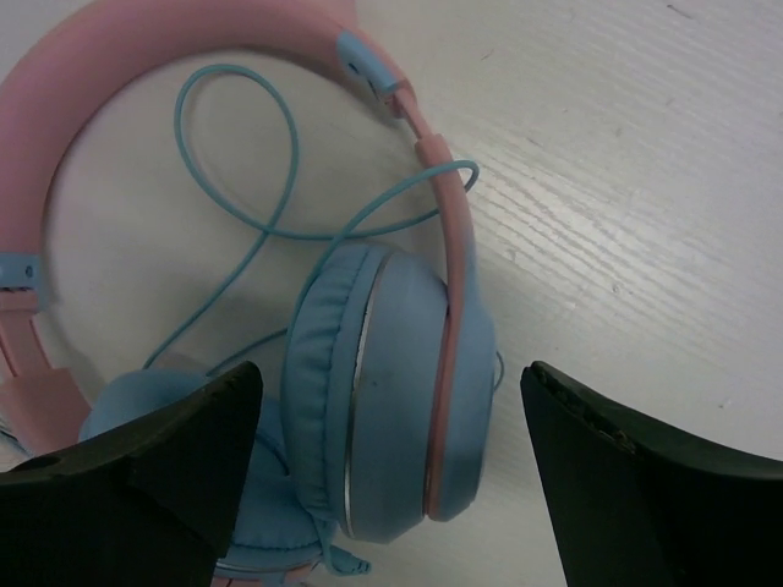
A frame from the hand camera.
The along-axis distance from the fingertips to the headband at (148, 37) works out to 9.6 centimetres.
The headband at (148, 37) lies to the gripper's left.
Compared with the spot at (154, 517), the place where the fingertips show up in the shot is higher.
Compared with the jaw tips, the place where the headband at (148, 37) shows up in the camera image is higher.
